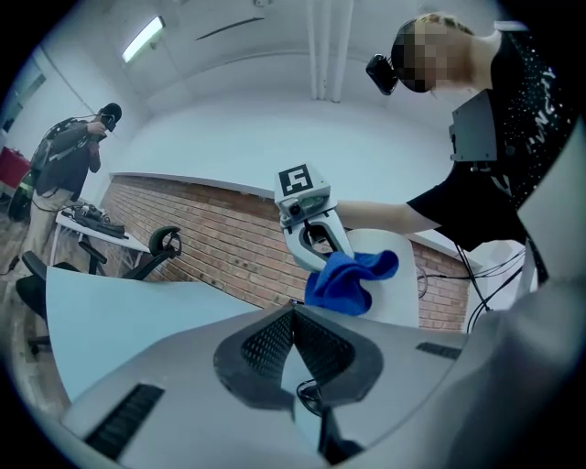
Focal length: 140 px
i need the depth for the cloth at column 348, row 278 0.132 meters
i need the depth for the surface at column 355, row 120 1.027 meters
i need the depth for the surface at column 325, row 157 0.885 meters
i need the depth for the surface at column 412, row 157 0.869 meters
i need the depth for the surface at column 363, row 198 0.773 meters
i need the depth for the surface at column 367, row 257 0.156 meters
